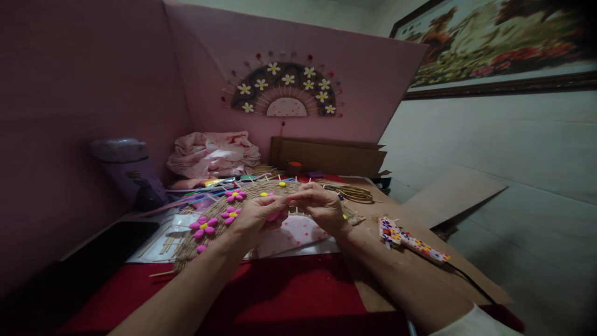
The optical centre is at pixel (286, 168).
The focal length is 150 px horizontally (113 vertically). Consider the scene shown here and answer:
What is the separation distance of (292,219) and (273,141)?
41.9cm

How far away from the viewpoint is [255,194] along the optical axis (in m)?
0.35

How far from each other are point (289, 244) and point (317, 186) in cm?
15.9

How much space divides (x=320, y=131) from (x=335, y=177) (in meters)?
0.26

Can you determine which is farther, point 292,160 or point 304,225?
point 292,160

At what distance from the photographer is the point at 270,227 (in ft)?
0.82

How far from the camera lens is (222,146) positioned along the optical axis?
1.603ft

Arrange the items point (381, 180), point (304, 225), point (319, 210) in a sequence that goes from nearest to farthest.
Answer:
point (319, 210)
point (304, 225)
point (381, 180)

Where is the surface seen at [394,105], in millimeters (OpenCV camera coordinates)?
(411, -321, 557)

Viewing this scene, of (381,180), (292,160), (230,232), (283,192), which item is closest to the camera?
(230,232)

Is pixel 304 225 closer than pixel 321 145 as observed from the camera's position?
Yes

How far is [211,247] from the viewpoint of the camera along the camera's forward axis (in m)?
0.19

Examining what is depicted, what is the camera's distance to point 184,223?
0.32 meters

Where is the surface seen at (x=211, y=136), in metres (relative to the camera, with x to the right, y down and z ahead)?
(-0.255, -0.147, 0.492)

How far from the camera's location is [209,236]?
26.6cm

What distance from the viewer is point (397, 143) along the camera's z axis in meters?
1.57

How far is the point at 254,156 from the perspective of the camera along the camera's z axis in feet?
1.89

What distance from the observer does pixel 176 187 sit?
0.41 meters

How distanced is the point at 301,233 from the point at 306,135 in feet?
1.53

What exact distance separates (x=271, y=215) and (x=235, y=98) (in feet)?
1.68

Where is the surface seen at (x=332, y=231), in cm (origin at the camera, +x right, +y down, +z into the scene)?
(7.5, 13.6, 23.8)

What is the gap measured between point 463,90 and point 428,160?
0.69 m

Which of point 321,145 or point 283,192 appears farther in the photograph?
point 321,145
